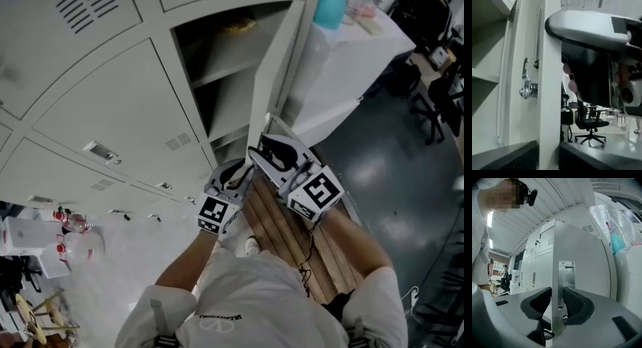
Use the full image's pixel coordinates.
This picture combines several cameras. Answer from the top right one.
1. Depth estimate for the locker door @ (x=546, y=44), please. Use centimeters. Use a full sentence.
The locker door @ (x=546, y=44) has a depth from the camera of 11.1 centimeters.
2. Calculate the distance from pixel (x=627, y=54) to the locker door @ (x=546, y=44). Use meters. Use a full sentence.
The straight-line distance between pixel (x=627, y=54) and the locker door @ (x=546, y=44) is 0.086 meters.
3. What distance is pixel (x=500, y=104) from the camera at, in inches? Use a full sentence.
Pixel (x=500, y=104) lies at roughly 12.3 inches from the camera.
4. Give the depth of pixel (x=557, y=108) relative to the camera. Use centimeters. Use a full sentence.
Seen from the camera, pixel (x=557, y=108) lies at a depth of 10.6 centimeters.
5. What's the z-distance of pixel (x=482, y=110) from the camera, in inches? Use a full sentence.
The depth of pixel (x=482, y=110) is 13.4 inches.
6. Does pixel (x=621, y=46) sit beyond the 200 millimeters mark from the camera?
No.
